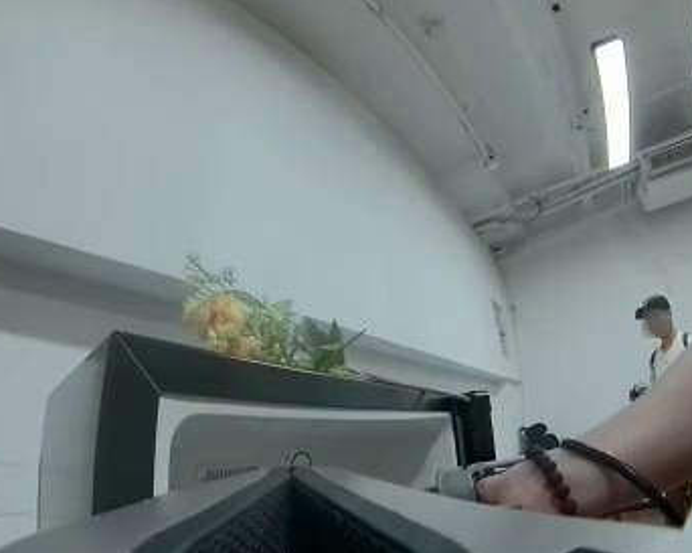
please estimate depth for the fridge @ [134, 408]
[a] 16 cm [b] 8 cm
b
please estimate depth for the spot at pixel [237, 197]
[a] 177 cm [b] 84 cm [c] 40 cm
b
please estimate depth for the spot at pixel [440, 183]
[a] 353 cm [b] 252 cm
b
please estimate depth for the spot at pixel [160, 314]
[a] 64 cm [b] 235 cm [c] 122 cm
a
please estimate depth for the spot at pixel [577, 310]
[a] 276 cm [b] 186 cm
a
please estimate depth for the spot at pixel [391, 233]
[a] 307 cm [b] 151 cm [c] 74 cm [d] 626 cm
b
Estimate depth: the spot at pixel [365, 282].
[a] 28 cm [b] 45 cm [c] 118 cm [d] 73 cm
c
